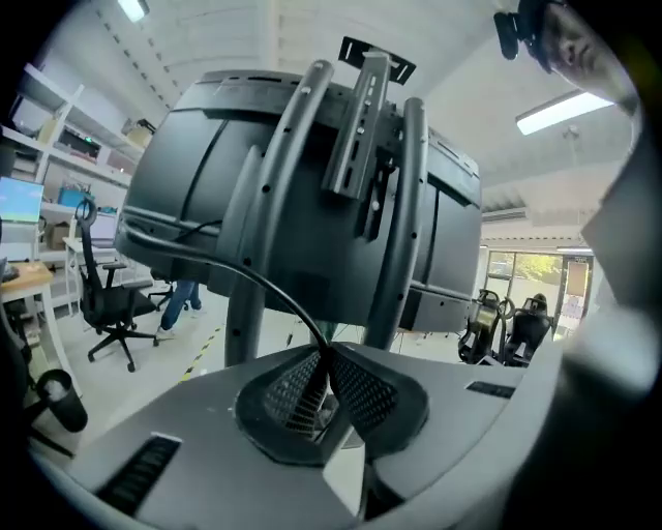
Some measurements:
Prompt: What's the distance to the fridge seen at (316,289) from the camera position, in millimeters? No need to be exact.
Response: not in frame

Prompt: How far is pixel (238,287) from where the picture was taken, in millimeters? No need to be exact.
Response: 173 mm

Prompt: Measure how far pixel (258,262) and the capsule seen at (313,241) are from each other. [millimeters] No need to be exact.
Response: not visible

Prompt: What's the distance to pixel (398,244) from the camera position, in millimeters? No need to be exact.
Response: 216 mm

